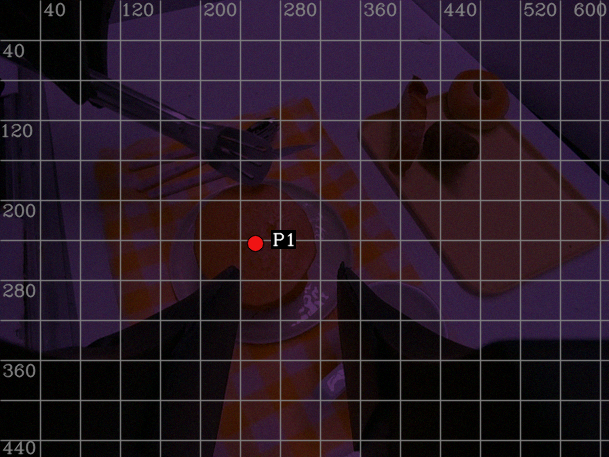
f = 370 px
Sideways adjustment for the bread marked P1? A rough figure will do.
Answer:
39 mm left.
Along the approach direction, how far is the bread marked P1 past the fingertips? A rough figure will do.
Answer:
126 mm.
